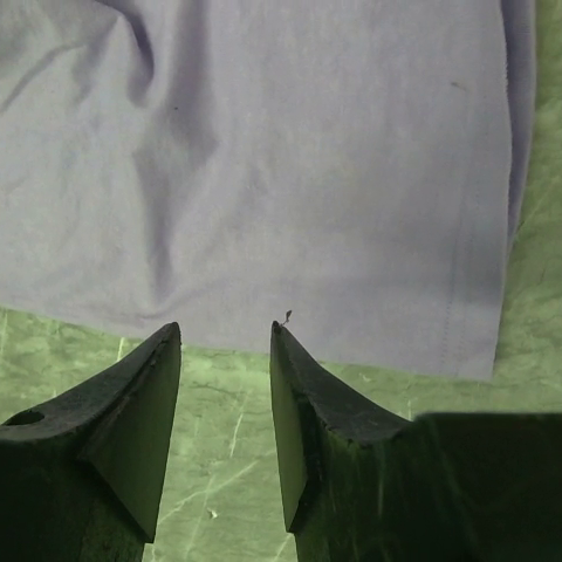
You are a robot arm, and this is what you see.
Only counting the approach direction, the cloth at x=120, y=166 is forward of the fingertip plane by 10 cm.
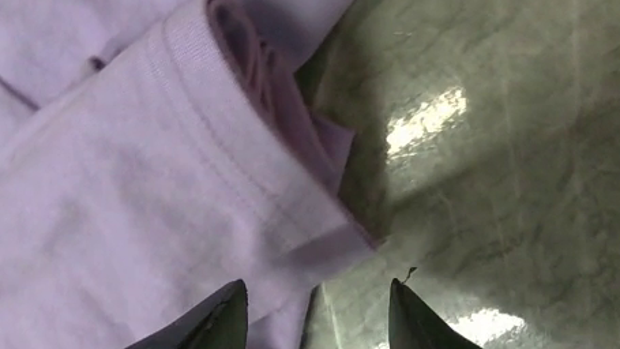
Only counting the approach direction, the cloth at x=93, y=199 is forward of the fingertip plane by 2 cm.
